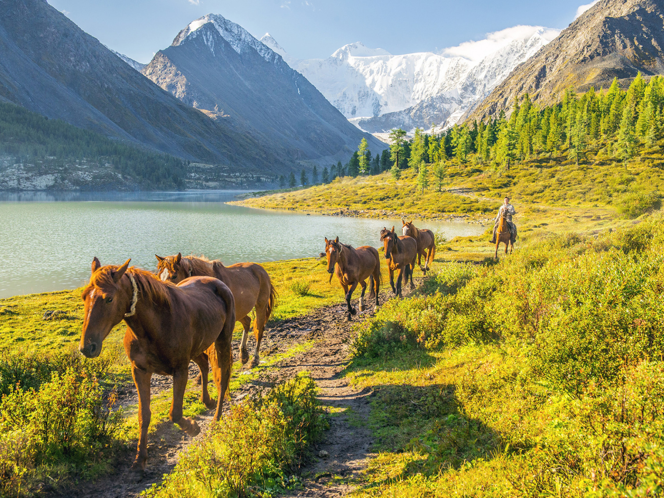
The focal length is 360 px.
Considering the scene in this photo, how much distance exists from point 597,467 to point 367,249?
13623mm

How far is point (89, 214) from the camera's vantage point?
73.9m

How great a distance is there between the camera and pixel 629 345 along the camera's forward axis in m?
4.99

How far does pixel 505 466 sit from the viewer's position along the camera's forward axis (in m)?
4.32

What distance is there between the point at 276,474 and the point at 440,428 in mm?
2592

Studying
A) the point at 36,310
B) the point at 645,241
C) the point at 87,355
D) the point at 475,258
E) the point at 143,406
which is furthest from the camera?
the point at 475,258

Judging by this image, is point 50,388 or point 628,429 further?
point 50,388

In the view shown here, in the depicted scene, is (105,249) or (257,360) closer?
(257,360)

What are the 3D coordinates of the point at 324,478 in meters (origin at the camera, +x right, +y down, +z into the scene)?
(-0.12, 3.25, 5.17)

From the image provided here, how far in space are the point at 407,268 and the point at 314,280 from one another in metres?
8.10

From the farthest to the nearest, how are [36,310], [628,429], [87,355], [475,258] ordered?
[475,258] > [36,310] > [87,355] > [628,429]

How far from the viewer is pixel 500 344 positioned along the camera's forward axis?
807cm

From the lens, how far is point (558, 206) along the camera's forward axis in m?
68.5

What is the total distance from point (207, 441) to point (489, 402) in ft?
14.9

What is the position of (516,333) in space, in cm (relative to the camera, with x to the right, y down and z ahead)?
(396, 182, 790)

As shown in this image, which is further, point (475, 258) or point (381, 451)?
point (475, 258)

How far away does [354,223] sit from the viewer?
71976mm

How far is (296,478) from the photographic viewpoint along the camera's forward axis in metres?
5.02

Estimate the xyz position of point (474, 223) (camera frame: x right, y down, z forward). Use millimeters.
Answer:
(26573, -4731, 68719)

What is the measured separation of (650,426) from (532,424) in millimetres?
1866

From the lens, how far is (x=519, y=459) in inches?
170

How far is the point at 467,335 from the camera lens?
9.19m

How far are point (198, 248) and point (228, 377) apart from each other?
3844 cm
